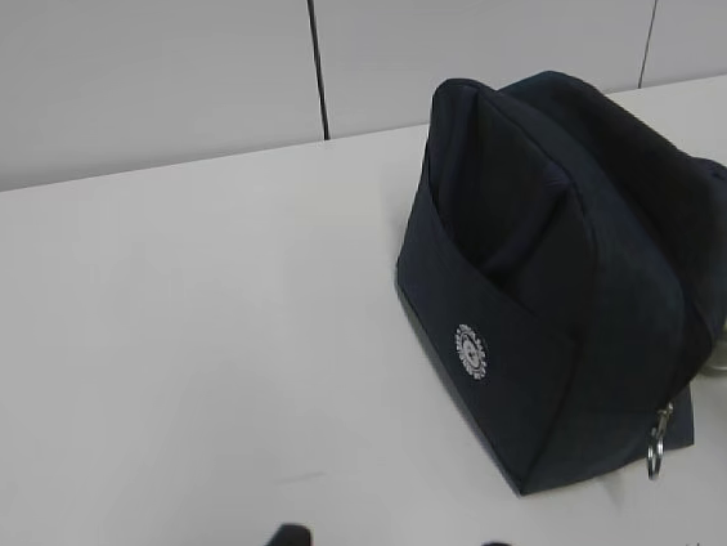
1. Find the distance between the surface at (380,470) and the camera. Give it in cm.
That's 38.0 cm.
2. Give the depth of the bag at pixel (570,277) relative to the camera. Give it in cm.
The bag at pixel (570,277) sits about 29.3 cm away.
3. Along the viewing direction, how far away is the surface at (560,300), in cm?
About 30.1 cm from the camera.
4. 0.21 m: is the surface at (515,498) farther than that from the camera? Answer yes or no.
yes
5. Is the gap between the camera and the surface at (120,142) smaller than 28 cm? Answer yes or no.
no
